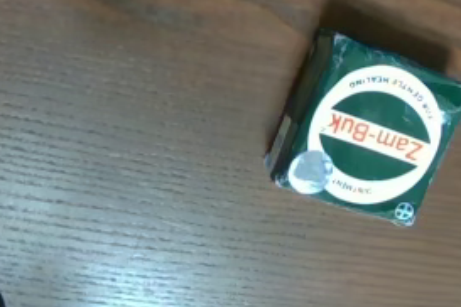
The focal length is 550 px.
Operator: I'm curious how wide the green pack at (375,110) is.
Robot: 0.065 m wide.
